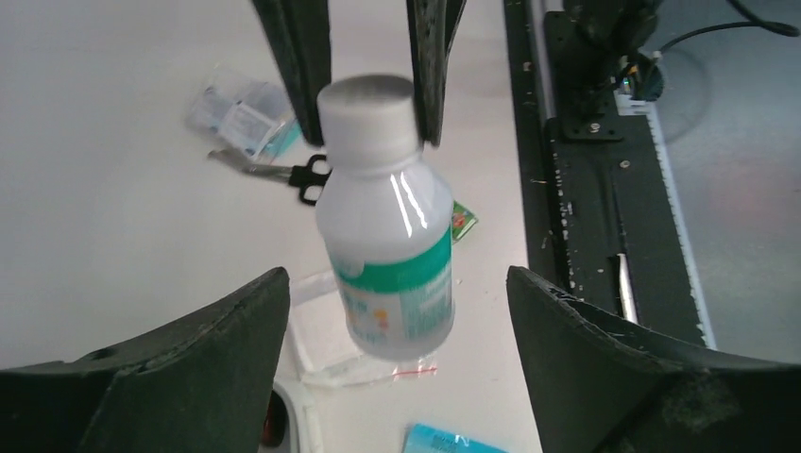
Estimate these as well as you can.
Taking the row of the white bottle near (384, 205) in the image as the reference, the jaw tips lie below it.
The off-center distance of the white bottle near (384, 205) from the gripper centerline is 0.003 meters left.
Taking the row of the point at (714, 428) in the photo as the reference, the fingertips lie above it.
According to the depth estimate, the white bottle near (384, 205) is 0.118 meters from the camera.
